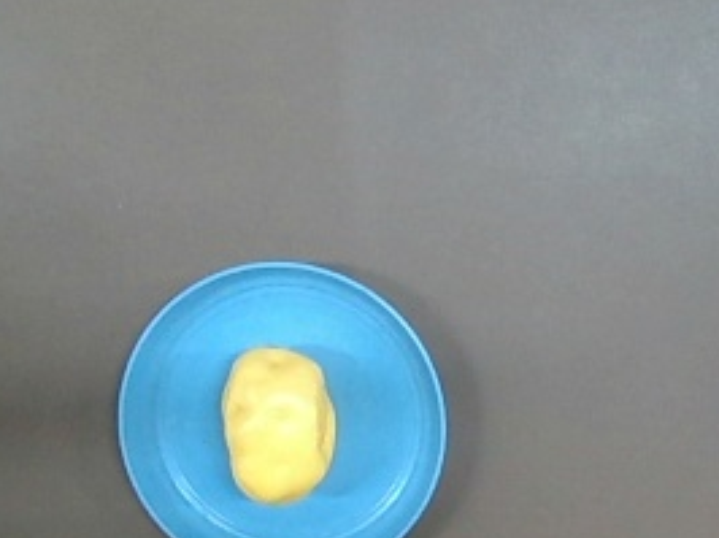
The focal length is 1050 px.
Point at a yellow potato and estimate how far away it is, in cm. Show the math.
Pixel: (279, 414)
Opposite edges: (278, 350), (278, 504)
Size in the image = 504 - 350 = 154 px
True size ~ 8.9 cm
Depth = focal length * true size / size in the image = 1050 * 8.9 / 154 = 60.7 cm
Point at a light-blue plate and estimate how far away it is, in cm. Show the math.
Pixel: (290, 306)
Opposite edges: (120, 423), (444, 423)
Size in the image = 444 - 120 = 324 px
True size ~ 19.6 cm
Depth = focal length * true size / size in the image = 1050 * 19.6 / 324 = 63.5 cm
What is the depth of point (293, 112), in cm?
61.6
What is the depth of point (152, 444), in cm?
63.9
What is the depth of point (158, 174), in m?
0.625
